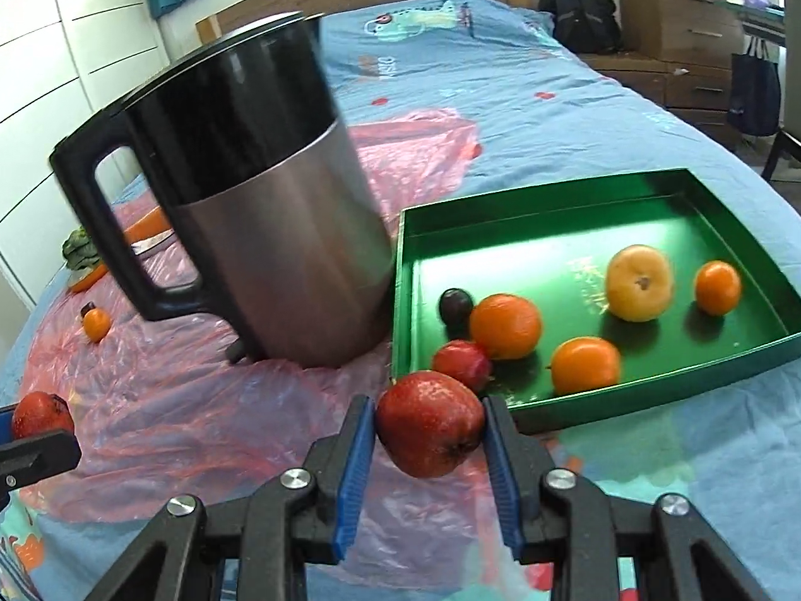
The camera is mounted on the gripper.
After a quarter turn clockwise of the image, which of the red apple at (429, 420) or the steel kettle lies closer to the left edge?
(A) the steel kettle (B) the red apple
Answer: (B) the red apple
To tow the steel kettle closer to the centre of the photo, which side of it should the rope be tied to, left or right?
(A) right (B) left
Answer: (A) right
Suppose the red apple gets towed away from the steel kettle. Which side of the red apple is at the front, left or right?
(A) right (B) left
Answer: (A) right
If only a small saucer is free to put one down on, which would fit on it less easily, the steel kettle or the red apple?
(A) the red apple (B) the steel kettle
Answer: (B) the steel kettle
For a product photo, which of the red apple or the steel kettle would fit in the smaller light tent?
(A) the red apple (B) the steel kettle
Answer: (A) the red apple
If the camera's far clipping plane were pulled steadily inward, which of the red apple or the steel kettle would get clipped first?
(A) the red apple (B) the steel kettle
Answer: (B) the steel kettle
